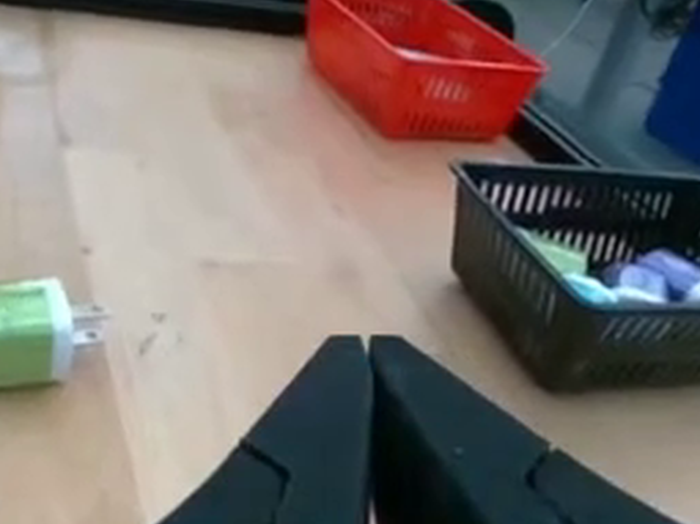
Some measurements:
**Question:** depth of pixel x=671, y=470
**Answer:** 34 centimetres

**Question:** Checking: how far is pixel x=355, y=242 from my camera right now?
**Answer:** 43 centimetres

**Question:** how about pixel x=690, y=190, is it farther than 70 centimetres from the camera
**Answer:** no

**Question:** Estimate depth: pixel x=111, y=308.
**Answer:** 34 centimetres

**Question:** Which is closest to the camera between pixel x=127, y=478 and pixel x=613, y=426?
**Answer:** pixel x=127, y=478

